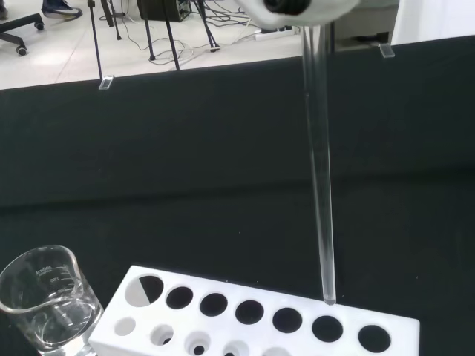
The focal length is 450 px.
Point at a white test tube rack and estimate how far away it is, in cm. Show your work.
Position in the image: (245, 319)
Edge pixels: (105, 311), (369, 311)
Apparent size = 369 - 105 = 264 px
Real size ≈ 19.9 cm
Distance from the camera = focal length * real size / apparent size = 450 * 19.9 / 264 = 33.9 cm
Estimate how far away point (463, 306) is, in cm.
41.9
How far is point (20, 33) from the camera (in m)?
3.085
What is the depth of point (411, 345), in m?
0.305
